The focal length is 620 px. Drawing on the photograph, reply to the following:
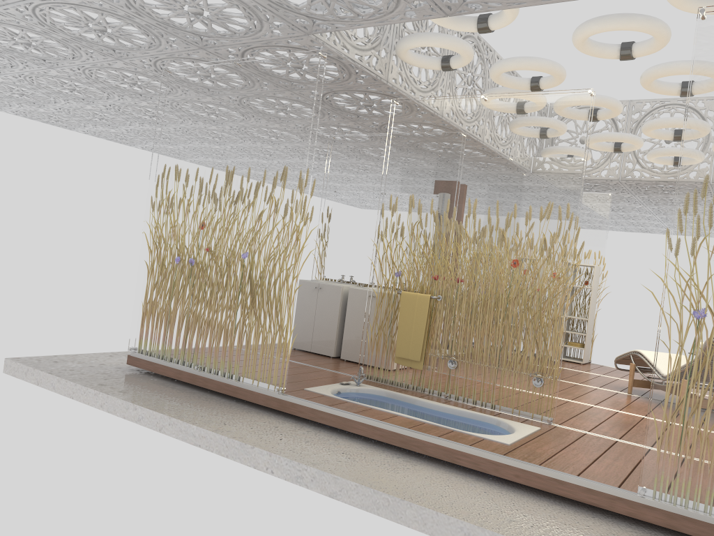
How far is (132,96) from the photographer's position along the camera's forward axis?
775 cm

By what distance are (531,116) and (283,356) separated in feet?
9.04

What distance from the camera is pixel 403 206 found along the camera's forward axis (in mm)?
5598

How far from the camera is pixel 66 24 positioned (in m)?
5.35

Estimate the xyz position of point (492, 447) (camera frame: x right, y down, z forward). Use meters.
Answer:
(0.86, 1.13, 3.91)

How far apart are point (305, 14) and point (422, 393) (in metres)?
3.21

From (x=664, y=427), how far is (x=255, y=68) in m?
3.86

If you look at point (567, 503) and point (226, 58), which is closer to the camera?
point (567, 503)

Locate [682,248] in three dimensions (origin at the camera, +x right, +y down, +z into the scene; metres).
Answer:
(1.70, -0.10, 3.23)

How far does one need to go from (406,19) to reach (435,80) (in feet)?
8.08

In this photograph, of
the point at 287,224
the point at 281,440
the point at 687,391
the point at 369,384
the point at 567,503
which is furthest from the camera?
the point at 369,384

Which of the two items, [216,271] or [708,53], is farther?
[216,271]

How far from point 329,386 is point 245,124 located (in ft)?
7.39

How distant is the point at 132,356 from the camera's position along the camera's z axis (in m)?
5.62

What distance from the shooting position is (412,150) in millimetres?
5585

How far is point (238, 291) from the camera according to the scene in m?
4.93

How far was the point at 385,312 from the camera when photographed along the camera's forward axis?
5624 millimetres

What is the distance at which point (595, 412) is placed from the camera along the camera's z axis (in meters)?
5.49

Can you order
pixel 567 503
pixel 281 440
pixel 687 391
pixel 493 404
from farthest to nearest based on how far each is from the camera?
pixel 493 404 > pixel 281 440 > pixel 567 503 > pixel 687 391

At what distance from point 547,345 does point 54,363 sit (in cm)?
426

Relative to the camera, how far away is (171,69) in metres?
5.56

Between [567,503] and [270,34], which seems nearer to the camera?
[567,503]

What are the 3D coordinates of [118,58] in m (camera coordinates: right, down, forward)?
(-2.37, -2.09, 6.16)
